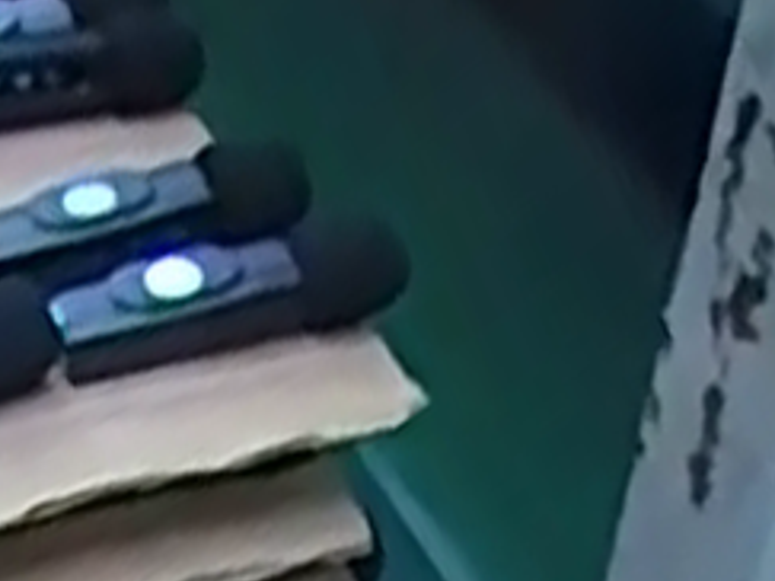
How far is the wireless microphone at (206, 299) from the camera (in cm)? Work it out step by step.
Opposite edges: (54, 330), (406, 258)
Physical span parallel to the image plane ≈ 6.3 cm
Apparent span = √((406 − 54)² + (330 − 258)²) = 359 px
Focal length ≈ 2360 px
Distance from the camera = focal length × physical span ÷ apparent span = 2360 × 6.3 ÷ 359 = 41.4 cm
